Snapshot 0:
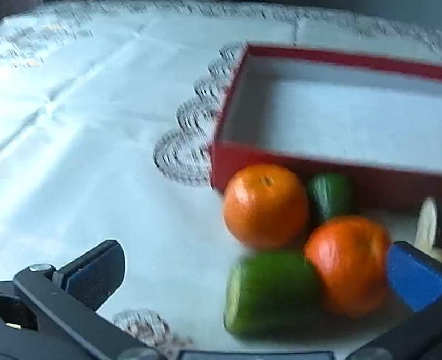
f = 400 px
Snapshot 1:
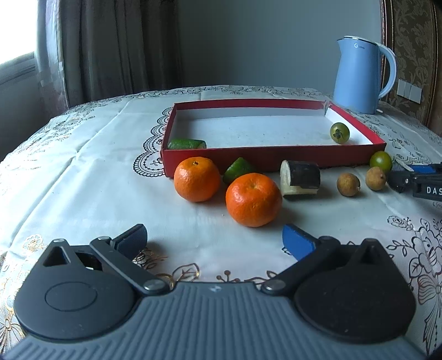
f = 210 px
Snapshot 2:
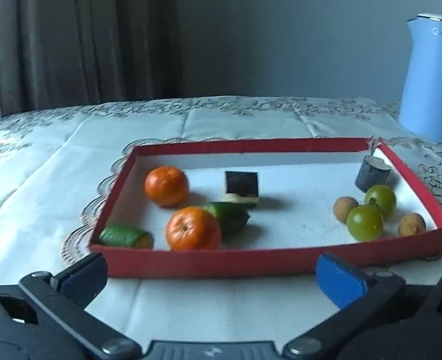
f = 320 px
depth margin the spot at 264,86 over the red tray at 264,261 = 103cm
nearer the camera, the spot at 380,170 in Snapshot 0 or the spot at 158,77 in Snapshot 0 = the spot at 380,170 in Snapshot 0
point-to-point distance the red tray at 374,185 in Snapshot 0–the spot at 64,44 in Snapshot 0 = 41cm
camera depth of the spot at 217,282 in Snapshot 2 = 23cm
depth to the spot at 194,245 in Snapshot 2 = 23cm
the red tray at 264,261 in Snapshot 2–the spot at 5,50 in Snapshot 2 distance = 79cm
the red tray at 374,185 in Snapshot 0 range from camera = 21cm
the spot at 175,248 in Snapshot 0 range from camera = 20cm
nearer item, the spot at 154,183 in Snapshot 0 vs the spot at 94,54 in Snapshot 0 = the spot at 154,183 in Snapshot 0
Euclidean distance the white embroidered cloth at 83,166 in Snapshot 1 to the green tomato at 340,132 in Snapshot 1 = 38cm
